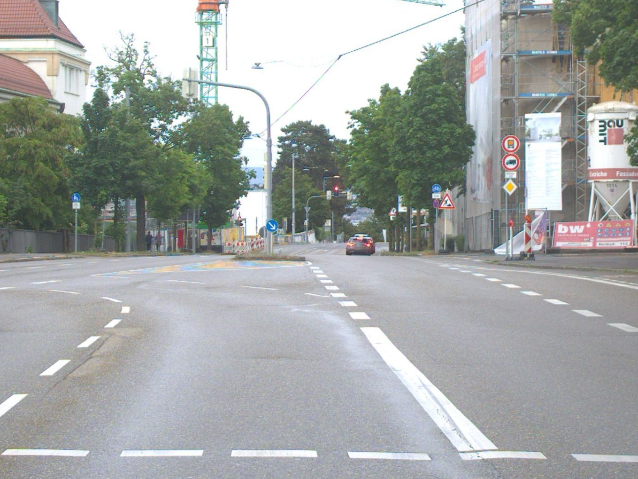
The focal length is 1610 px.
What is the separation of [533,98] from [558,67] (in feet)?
7.28

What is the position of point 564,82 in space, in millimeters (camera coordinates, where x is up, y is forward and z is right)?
(7397, 76798, 11688)

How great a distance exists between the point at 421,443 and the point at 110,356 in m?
6.42

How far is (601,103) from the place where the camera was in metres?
76.3

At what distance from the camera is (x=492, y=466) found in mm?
9673

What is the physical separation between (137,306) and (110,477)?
51.4 feet

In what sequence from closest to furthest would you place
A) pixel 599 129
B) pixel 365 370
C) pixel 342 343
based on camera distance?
pixel 365 370 < pixel 342 343 < pixel 599 129

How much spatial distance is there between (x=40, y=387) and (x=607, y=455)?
554cm

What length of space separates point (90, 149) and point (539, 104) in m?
21.9

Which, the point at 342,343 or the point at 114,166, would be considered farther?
the point at 114,166

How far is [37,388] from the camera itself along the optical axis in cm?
1356

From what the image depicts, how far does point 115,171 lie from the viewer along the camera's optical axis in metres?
77.6

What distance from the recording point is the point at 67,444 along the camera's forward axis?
1023 cm

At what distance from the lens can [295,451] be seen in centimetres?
1012

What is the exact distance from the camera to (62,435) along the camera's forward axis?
35.0 feet

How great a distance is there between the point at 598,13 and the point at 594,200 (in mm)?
24651

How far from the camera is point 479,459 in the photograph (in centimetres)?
994

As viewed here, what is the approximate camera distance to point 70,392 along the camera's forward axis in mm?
13228

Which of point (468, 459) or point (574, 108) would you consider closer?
point (468, 459)

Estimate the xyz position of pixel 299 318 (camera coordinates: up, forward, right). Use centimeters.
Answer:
(-109, 2237, -27)

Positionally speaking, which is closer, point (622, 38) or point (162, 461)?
point (162, 461)

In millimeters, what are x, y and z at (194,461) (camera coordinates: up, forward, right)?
(-1312, 9561, -741)

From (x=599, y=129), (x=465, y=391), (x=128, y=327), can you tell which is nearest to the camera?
(x=465, y=391)
